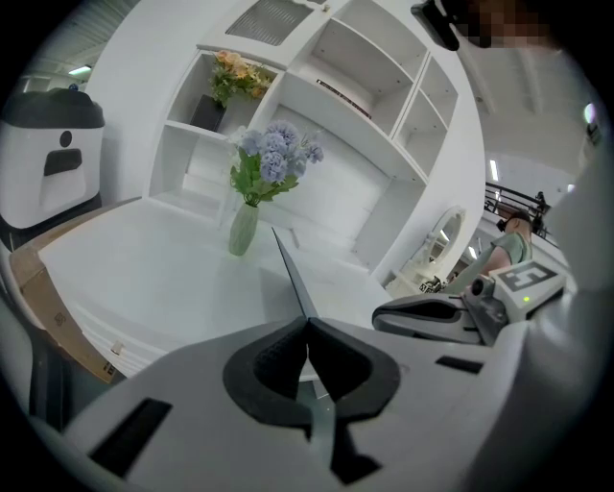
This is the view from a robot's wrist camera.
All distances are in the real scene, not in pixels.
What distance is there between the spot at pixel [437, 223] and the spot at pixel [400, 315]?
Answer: 1413 millimetres
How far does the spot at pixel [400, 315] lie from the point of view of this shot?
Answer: 120 millimetres
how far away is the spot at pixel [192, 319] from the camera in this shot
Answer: 161 millimetres
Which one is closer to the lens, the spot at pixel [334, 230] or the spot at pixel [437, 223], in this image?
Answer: the spot at pixel [334, 230]
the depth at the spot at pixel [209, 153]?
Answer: 497 millimetres
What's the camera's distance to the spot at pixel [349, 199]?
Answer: 742 millimetres
